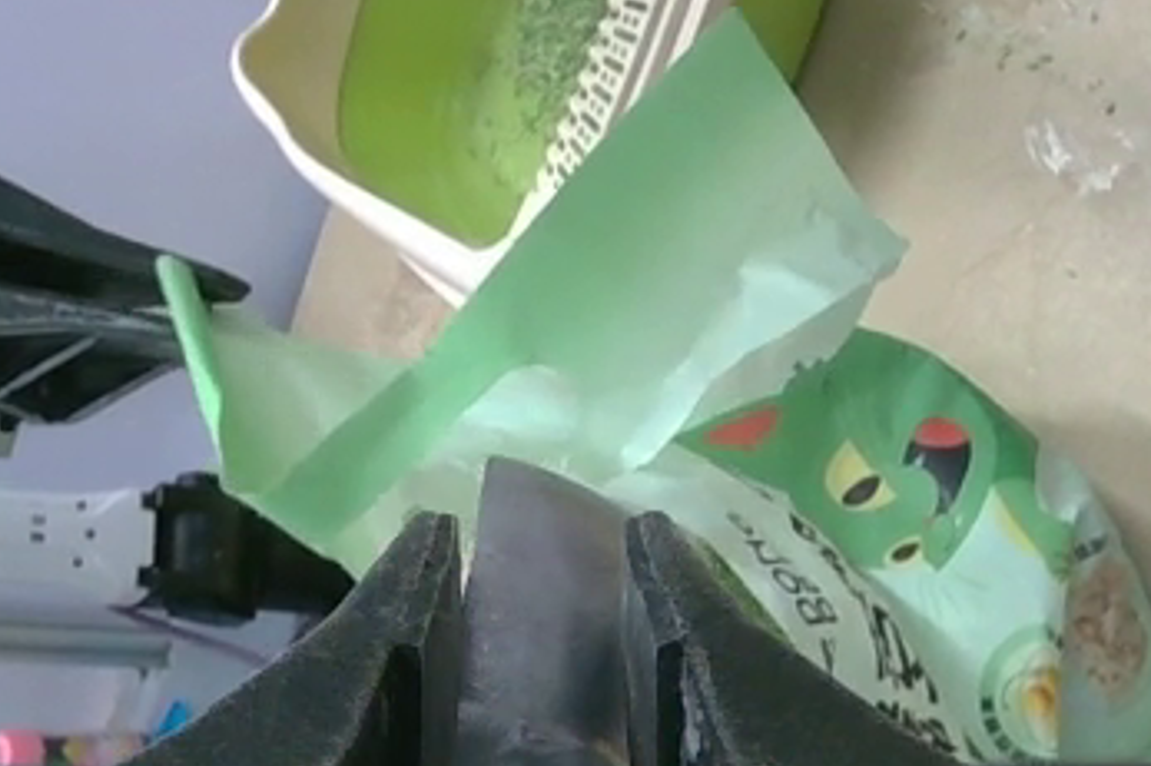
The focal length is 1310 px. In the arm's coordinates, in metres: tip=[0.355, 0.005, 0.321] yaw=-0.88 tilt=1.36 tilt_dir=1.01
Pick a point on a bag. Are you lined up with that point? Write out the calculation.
Bag: at (658, 346)
Where the gripper would land if it went straight down: (542, 533)
Error right in the picture ≈ -0.130 m, after correcting for the viewing angle (in raw pixels, the point is right of the landing spot)
Error up in the picture ≈ 0.084 m
Picture right, in the arm's axes = (cos(yaw), sin(yaw)) = (cos(-0.88), sin(-0.88)) = (0.637, -0.771)
Picture up, in the arm's axes = (-sin(yaw), cos(yaw)) = (0.771, 0.637)
Move = error right · picture right + error up · picture up = -0.130 · (0.637, -0.771) + 0.084 · (0.771, 0.637) = (-0.018, 0.154) m
Goal = tip + move = (0.355, 0.005) + (-0.018, 0.154) = (0.337, 0.159) m
Length of the move = √((-0.018)² + 0.154²) = 0.155 m
Lined up (within 0.02 m)? 0.155 ≥ 0.02, so no
